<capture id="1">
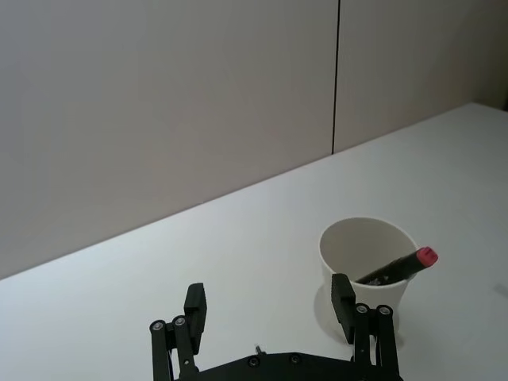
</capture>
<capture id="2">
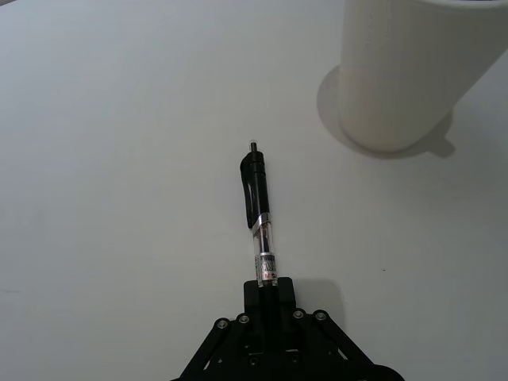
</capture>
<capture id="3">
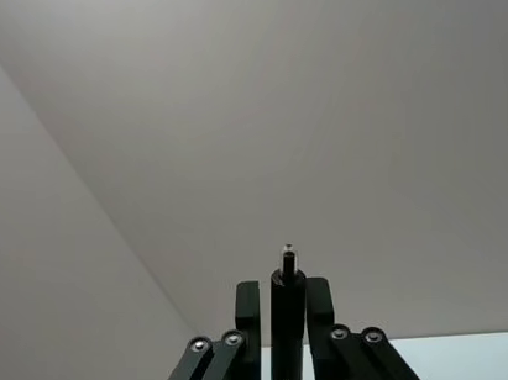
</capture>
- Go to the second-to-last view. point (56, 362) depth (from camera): 17 cm
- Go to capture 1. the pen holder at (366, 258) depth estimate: 33 cm
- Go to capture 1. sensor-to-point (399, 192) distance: 52 cm
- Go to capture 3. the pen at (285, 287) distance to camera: 17 cm
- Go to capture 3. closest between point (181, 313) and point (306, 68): Point (306, 68)
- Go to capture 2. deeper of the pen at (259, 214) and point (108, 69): Point (108, 69)
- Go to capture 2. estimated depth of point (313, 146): 21 cm
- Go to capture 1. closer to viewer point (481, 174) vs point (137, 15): Point (137, 15)
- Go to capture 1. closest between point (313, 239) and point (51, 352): Point (51, 352)
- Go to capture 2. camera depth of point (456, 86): 14 cm
